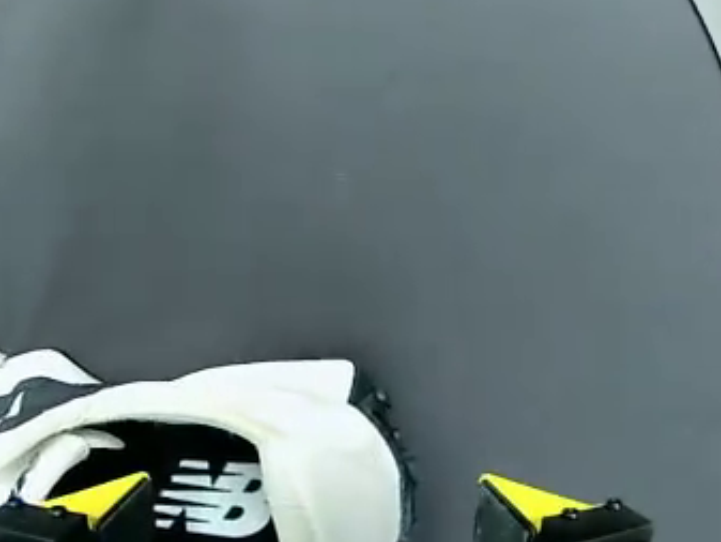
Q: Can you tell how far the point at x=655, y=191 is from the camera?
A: 216 millimetres
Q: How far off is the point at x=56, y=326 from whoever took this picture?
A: 198 millimetres
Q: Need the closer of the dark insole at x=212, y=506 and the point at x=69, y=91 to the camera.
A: the dark insole at x=212, y=506
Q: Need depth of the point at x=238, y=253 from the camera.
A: 206 millimetres
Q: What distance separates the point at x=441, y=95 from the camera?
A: 223 millimetres
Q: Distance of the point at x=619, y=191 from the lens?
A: 215 millimetres
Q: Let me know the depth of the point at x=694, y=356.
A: 198 millimetres
